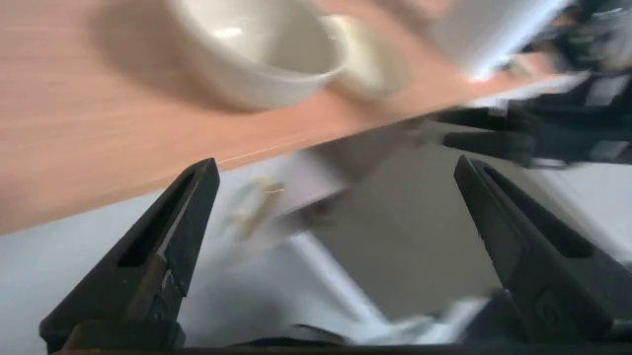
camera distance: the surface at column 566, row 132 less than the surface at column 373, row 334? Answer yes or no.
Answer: Yes
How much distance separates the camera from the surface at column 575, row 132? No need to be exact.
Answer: 33 centimeters
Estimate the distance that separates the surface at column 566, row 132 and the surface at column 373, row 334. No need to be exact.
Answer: 96 centimeters
